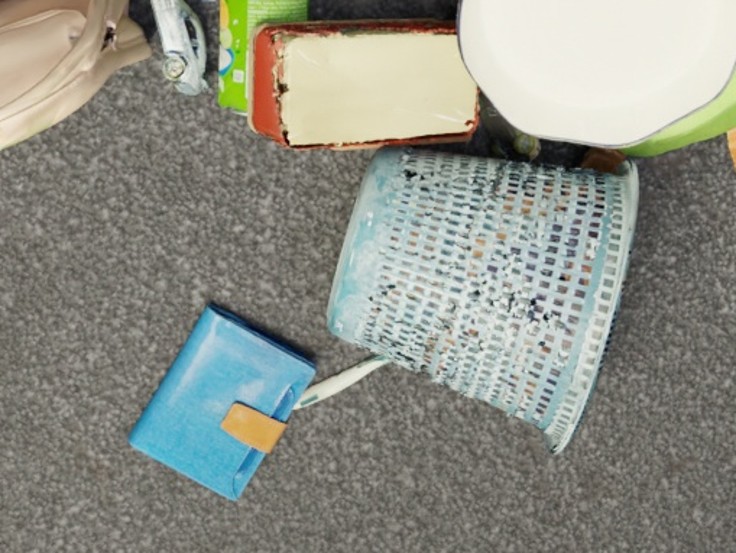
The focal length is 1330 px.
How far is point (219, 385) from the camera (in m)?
1.054
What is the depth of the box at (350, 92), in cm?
97.3
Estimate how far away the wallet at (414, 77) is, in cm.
105.4
